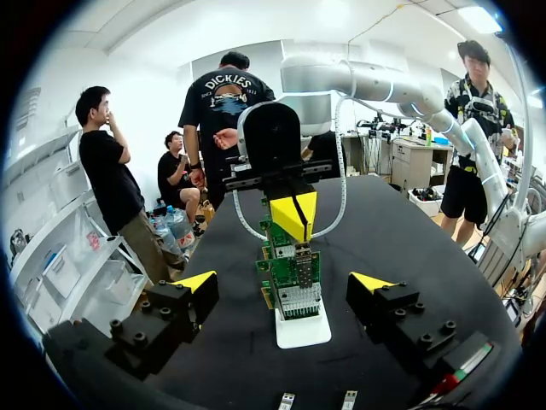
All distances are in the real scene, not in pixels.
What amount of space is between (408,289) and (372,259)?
304mm

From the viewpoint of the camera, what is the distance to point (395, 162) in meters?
1.81

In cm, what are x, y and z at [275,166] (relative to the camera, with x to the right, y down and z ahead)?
(-0.8, -5.1, 21.3)

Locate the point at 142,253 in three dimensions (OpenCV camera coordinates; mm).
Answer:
(-869, 275, 842)

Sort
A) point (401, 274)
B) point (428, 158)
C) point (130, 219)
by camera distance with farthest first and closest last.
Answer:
point (428, 158) → point (130, 219) → point (401, 274)

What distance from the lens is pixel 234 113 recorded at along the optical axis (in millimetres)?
795

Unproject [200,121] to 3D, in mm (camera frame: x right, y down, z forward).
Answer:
(-435, -469, 813)

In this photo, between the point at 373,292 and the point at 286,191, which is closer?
the point at 373,292

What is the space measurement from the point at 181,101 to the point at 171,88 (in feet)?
1.13

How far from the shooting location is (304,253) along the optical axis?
0.16 metres

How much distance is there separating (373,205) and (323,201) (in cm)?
16.7

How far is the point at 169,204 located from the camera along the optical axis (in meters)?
1.69

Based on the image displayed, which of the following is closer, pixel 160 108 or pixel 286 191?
pixel 286 191

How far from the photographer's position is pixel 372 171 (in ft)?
7.99

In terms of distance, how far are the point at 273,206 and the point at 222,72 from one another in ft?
3.24

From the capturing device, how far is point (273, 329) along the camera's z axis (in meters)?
0.24

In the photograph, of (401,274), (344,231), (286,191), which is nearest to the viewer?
(286,191)

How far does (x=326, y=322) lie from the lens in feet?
0.76

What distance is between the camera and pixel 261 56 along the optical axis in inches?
85.40

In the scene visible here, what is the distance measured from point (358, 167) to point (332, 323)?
2771mm

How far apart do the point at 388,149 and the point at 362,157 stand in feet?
1.56

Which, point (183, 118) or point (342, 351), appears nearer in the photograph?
point (342, 351)

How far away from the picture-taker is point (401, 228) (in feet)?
1.29
